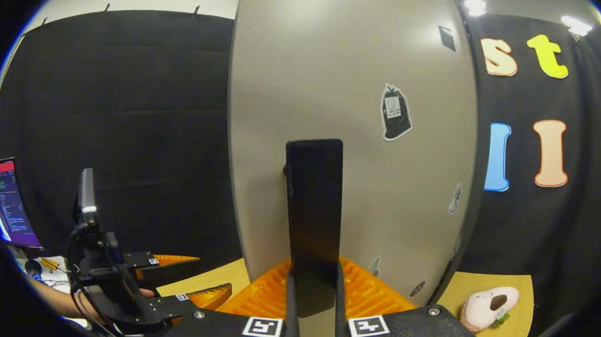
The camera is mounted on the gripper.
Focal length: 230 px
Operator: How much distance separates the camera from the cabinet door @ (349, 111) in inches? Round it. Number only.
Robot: 5
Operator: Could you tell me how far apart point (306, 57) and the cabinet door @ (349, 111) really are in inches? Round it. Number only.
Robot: 2
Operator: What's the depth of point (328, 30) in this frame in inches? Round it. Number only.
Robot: 5
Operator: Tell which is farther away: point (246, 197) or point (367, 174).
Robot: point (367, 174)
